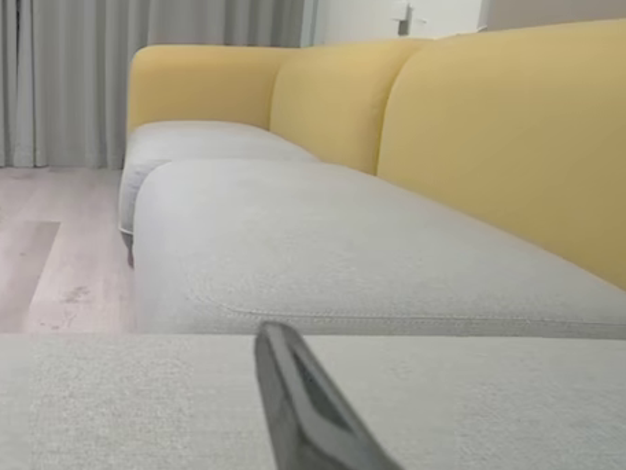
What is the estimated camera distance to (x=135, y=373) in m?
0.420

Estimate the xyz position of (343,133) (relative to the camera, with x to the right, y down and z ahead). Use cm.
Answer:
(7.5, -28.5, 203.3)

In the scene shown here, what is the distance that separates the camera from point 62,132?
3588 mm

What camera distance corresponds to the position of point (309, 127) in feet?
7.743

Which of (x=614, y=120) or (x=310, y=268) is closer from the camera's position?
(x=310, y=268)

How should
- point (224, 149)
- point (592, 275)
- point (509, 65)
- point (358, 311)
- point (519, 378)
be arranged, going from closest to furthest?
point (519, 378), point (358, 311), point (592, 275), point (509, 65), point (224, 149)

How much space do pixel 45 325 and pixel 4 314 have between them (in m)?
0.124

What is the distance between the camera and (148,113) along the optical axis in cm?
285.9

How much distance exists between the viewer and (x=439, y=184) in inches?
59.22

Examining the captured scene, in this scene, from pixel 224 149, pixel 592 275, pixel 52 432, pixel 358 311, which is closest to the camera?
pixel 52 432

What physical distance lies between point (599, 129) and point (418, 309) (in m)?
0.466

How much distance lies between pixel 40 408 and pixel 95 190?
279.6 cm

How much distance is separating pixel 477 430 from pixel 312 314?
0.333 meters

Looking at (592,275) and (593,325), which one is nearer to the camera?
(593,325)

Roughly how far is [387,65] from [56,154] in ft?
7.711

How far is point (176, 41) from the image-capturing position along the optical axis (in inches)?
144.02

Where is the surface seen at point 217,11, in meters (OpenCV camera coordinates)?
(-0.512, -1.196, 3.685)

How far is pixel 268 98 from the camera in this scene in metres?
2.917

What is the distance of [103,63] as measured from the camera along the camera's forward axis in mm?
3575

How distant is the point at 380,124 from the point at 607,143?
87.3 cm

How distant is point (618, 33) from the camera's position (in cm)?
112.3

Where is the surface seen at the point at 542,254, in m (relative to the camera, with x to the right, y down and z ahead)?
(0.290, 0.029, 0.997)
